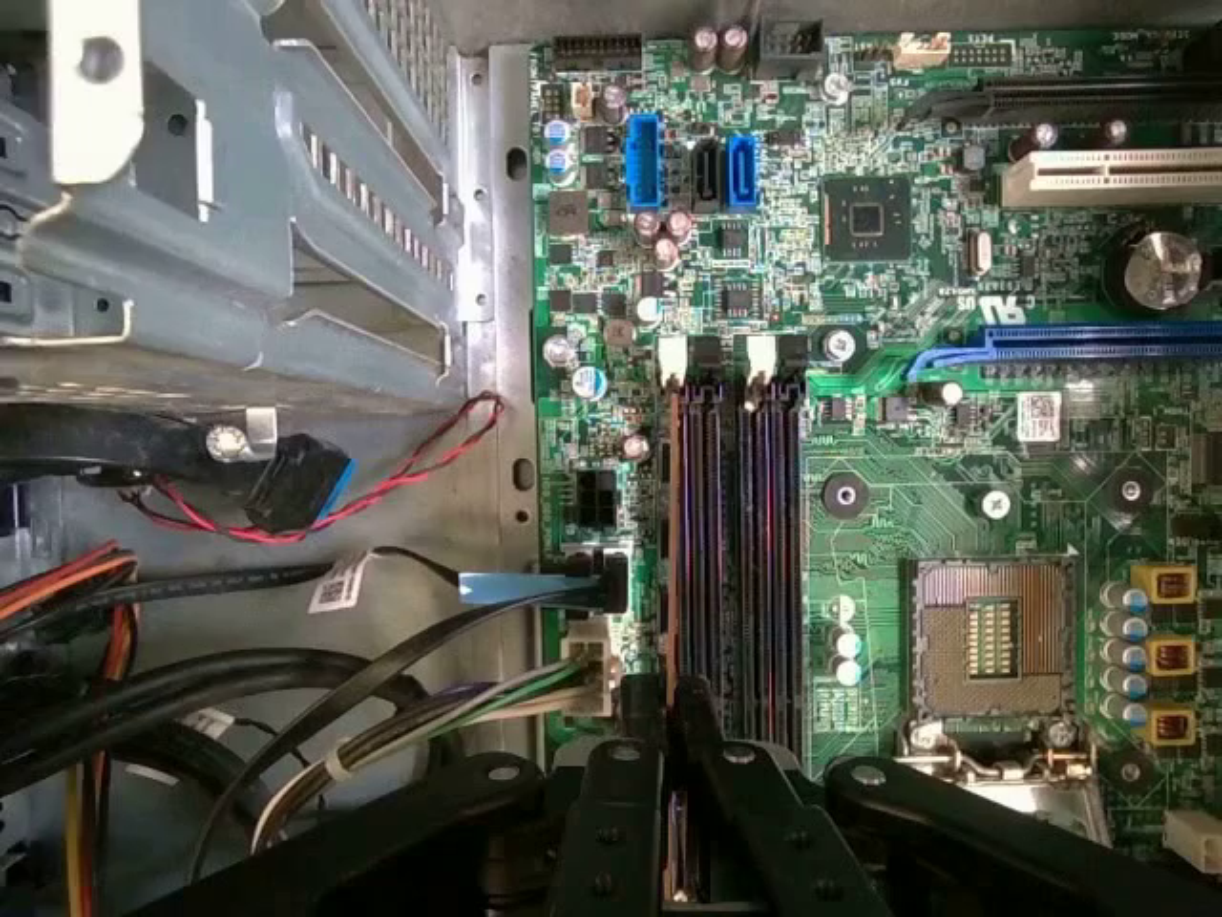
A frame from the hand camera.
Width of the bare processor socket please.
Options: 14 mm | 24 mm | 41 mm
-> 41 mm
Which is farther away in this picture, the metal drive cage or the bare processor socket?
Options: the bare processor socket | the metal drive cage
-> the bare processor socket
